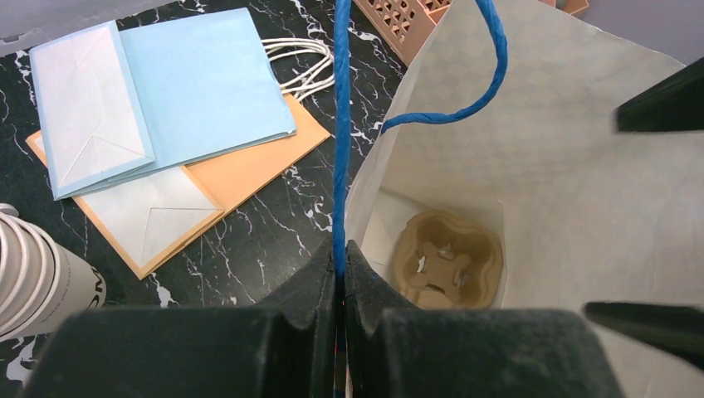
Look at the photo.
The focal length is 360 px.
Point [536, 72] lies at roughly 0.227 m from the camera.
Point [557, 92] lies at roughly 0.235 m from the camera.
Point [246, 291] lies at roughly 0.377 m from the camera.
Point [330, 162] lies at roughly 0.445 m from the camera.
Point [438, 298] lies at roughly 0.377 m from the camera.
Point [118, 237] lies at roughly 0.369 m from the camera.
